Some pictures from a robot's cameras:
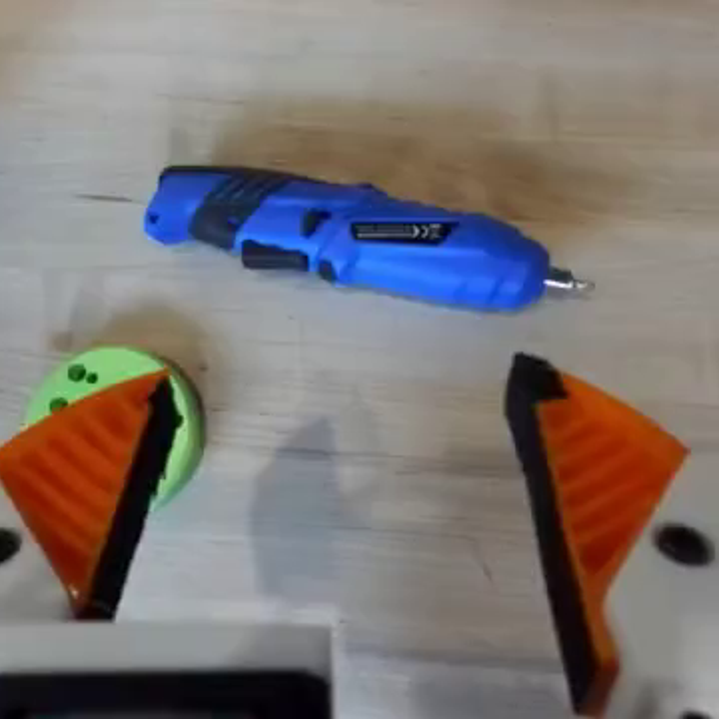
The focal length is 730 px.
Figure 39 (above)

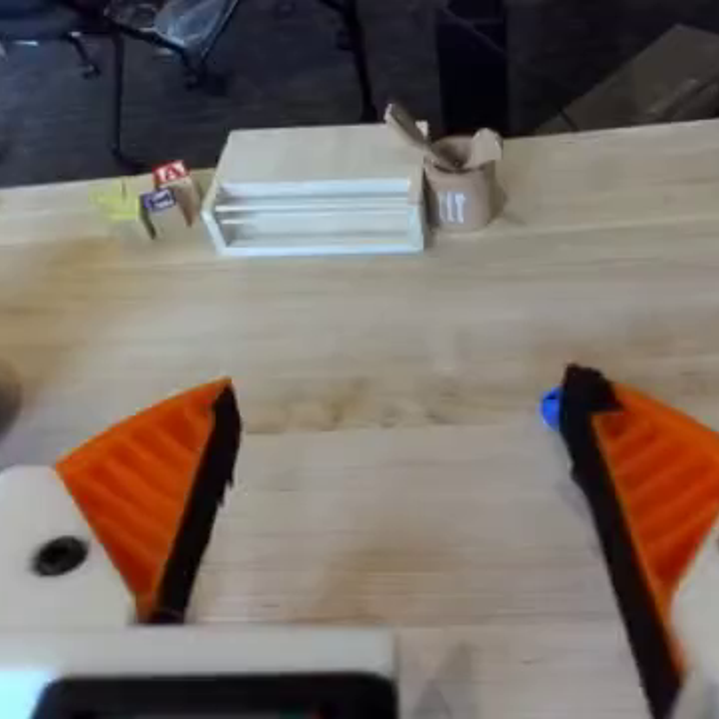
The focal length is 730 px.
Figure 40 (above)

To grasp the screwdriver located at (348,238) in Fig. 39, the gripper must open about 52 mm.
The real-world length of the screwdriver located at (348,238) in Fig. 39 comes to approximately 226 mm.
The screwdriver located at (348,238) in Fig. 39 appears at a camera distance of 363 mm.
